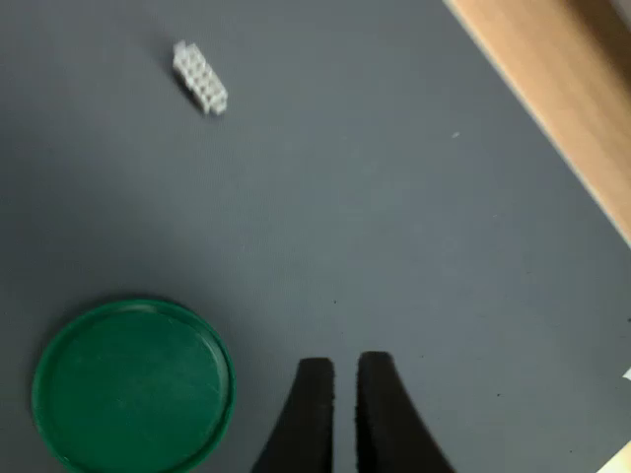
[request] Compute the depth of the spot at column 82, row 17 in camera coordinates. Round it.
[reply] about 26 cm
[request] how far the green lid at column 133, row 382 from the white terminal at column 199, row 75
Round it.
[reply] about 14 cm
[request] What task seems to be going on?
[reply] The gripper may be about to pick up the small white piece and put it in the round green dish.
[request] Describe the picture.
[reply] A dark two-fingered gripper is over a grey surface with a round green dish or lid and a small white block-like connector, with a wooden edge at the upper right.
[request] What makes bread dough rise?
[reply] Yeast
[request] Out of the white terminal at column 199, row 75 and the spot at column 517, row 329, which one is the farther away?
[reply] the spot at column 517, row 329
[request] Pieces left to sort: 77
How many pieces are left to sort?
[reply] 77 pieces
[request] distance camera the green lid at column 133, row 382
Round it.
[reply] about 27 cm
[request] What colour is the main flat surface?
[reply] Dark grey
